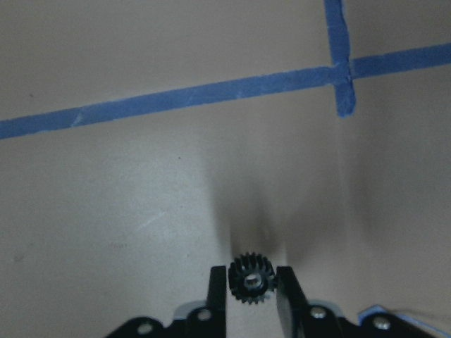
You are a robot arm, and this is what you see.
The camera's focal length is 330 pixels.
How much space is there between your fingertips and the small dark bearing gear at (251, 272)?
The small dark bearing gear at (251, 272) is 18 mm away.

